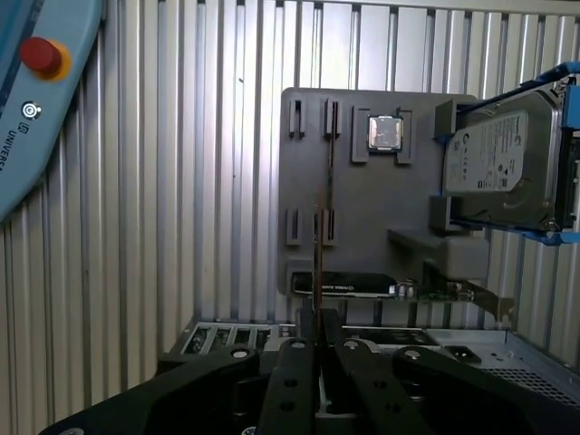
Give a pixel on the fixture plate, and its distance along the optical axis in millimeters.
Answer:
[362,208], 374 millimeters

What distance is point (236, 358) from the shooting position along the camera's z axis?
10.4 centimetres

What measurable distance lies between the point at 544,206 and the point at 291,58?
0.266 metres

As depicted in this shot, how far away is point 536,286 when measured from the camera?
39.8 cm

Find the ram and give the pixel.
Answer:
(318, 254)

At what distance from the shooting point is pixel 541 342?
15.93 inches

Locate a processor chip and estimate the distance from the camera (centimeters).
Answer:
[385,133], 35.6 centimeters

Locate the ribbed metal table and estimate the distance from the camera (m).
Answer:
(182, 227), 0.379 m

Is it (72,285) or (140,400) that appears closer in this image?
(140,400)

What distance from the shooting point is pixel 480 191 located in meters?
0.304

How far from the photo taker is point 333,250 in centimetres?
37.6

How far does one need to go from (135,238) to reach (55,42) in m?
0.198

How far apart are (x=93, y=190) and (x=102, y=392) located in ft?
0.731

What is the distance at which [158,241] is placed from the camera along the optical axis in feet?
1.248

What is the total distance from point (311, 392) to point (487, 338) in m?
0.383

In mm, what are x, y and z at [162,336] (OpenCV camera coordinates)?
(-140, 125, 389)

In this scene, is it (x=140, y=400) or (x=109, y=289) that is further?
(x=109, y=289)

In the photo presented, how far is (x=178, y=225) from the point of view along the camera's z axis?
37.9cm

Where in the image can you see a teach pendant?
[36, 91]

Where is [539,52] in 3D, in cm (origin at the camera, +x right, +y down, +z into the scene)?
(26.5, -18.1, 37.6)

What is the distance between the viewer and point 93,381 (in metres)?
0.391

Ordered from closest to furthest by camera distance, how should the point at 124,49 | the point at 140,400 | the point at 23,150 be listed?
the point at 140,400, the point at 23,150, the point at 124,49
